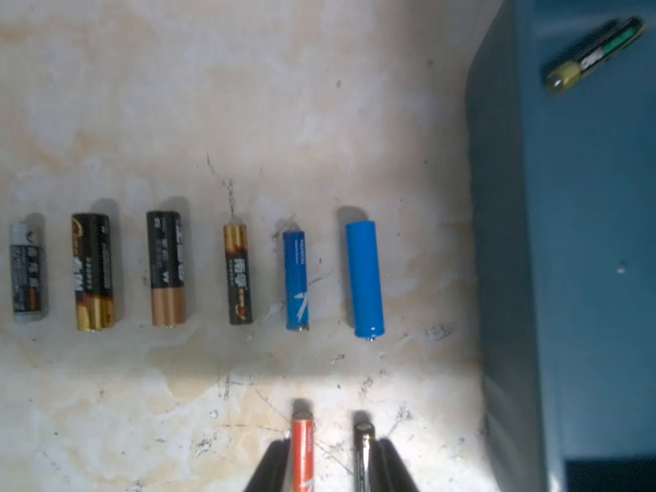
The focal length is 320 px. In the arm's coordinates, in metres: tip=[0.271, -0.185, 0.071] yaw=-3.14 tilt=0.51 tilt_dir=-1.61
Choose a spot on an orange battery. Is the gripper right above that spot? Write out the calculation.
Orange battery: pixel (302, 464)
Where the gripper would land: (336, 389)
Gap right in the image ≈ -0.016 m
Gap up in the image ≈ -0.029 m
Image right, in the arm's axes = (cos(yaw), sin(yaw)) = (cos(-3.14), sin(-3.14)) = (-1.000, -0.002)
Image up, in the arm's axes = (-sin(yaw), cos(yaw)) = (0.002, -1.000)
Move = gap right × image right + gap up × image up = -0.016 × (-1.000, -0.002) + (-0.029) × (0.002, -1.000) = (0.016, 0.029) m
Goal = tip + move = (0.271, -0.185) + (0.016, 0.029) = (0.287, -0.156) m
Length of the move = √(0.016² + 0.029²) = 0.033 m
Lined up (within 0.02 m)? 0.033 ≥ 0.02, so no
